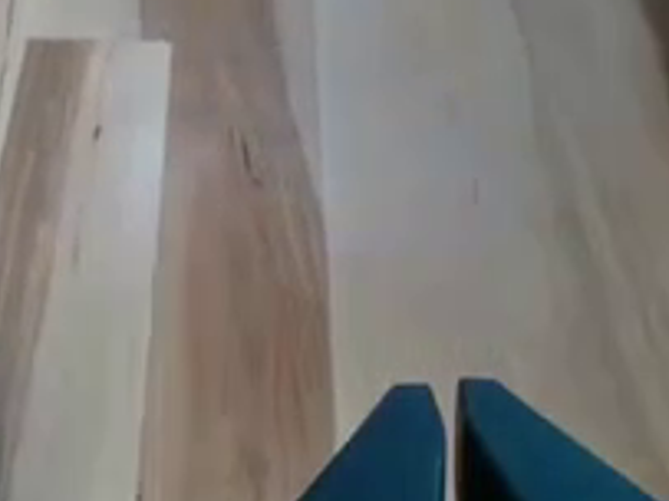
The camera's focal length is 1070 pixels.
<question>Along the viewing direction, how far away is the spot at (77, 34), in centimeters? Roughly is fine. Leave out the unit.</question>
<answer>33</answer>
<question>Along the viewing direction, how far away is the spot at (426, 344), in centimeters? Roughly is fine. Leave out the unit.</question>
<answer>26</answer>
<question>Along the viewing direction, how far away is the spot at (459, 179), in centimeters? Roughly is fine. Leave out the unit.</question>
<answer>30</answer>
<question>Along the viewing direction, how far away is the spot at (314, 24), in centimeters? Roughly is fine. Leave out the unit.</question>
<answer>34</answer>
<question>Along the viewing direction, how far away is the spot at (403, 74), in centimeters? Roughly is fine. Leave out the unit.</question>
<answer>33</answer>
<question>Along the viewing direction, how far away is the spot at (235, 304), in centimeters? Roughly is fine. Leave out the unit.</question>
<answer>27</answer>
